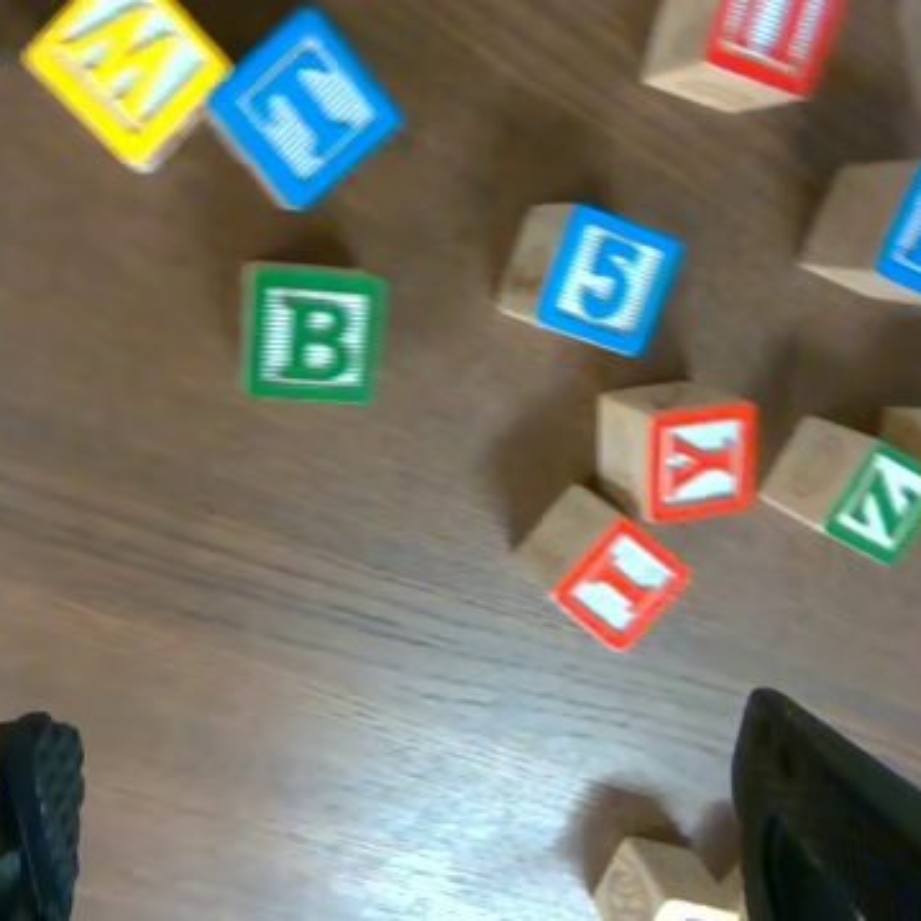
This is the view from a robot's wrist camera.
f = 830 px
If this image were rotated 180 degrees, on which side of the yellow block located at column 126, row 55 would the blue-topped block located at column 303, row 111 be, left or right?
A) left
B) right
A
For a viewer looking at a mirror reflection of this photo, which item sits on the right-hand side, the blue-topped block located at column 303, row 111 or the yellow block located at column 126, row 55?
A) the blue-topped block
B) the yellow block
B
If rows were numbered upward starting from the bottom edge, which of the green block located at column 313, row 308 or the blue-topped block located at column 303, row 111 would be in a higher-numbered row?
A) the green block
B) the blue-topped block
B
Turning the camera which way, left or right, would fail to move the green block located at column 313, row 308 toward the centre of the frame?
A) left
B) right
B
